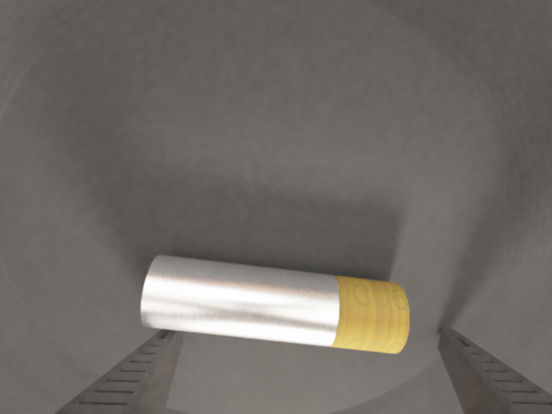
What is the Euclidean distance between the battery at (274,304) and point (464,366)?
Answer:
Roughly 5.5 centimetres in a straight line.
How far away from the viewer does point (372,384) sit?
Answer:
The camera is 11.6 centimetres from point (372,384).
please estimate depth for the battery at (274,304)
Answer:
Its depth is about 8.0 centimetres.
How much distance lies between the plate at (274,181) and point (434,205), point to point?
Answer:
Close to 4.2 centimetres.
camera to the plate at (274,181) distance pls
Answer:
It's 8.3 centimetres away.
Please report the distance between the lens and point (464,366).
Answer:
Around 8.9 centimetres.
Less than 12 centimetres from the camera: is that where point (106,40) is? (Y/N)
Answer:
Y
